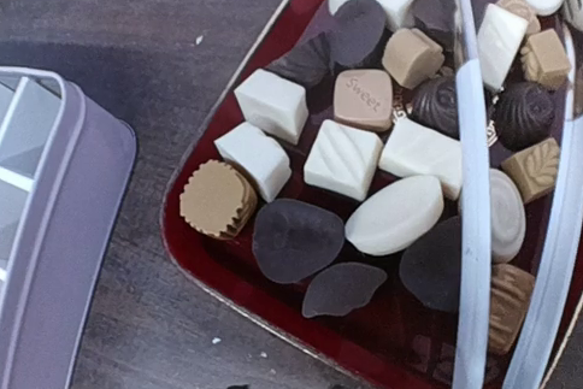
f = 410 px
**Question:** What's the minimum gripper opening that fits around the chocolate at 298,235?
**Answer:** about 0.033 m

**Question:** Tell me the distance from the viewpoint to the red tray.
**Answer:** about 0.148 m

